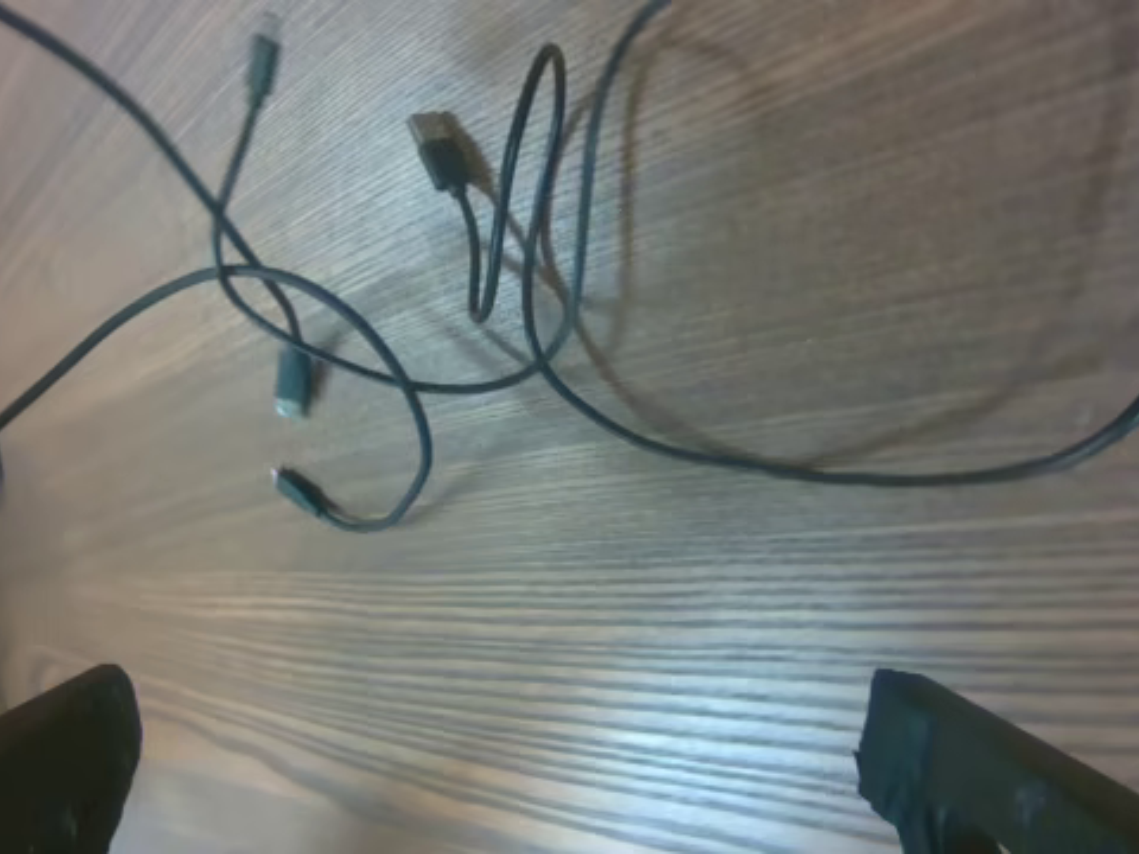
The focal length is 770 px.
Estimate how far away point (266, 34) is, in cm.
31.6
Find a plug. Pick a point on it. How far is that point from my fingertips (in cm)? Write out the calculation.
Where the fingertips would meet: at (510, 707), depth ≈ 9.5 cm
Plug: at (433, 126), depth ≈ 27.5 cm
Forward = object depth - fingertip depth = 27.5 - 9.5 = 18.0 cm
Right of the fingertips ≈ -2.8 cm
Down from the fingertips ≈ -14.2 cm
Straight-line distance = sqrt(forward^2 + right^2 + down^2) = sqrt(18.0^2 + (-2.8)^2 + (-14.2)^2) = 23.1 cm
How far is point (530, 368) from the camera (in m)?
0.277
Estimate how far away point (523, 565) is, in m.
0.304
